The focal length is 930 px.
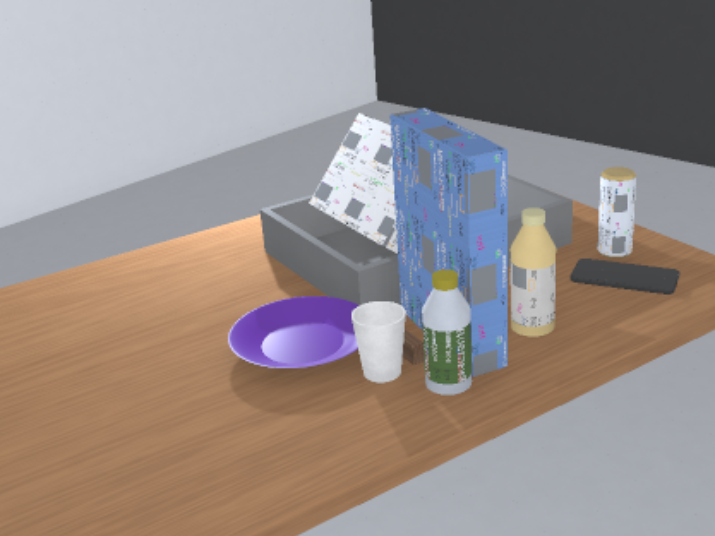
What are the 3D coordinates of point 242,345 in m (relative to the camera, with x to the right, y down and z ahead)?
(-0.150, 0.101, 1.235)

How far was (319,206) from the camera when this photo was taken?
57.46 inches

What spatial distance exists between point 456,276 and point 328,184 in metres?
0.444

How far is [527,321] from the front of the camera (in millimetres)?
1220

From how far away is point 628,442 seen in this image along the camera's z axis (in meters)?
2.515

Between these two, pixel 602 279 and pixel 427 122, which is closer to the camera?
pixel 427 122

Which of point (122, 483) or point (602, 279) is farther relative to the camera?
point (602, 279)

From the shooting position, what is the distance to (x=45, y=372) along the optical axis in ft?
4.071

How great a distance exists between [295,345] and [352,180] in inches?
11.94

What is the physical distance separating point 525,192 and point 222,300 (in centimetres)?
52.7

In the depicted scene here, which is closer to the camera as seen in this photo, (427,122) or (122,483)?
(122,483)

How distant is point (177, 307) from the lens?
54.37 inches

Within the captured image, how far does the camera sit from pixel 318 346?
123.9 cm

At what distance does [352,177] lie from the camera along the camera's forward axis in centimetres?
142.6

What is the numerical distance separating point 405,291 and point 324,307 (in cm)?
11.7

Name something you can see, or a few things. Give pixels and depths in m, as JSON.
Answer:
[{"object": "plate", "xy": [295, 333], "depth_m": 1.277}, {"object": "cup", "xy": [379, 339], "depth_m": 1.120}, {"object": "bottle", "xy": [532, 276], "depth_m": 1.190}, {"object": "can", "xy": [616, 211], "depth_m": 1.386}]

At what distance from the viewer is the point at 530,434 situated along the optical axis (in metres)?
2.586

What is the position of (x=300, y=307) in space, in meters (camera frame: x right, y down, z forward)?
(-0.079, 0.055, 1.319)
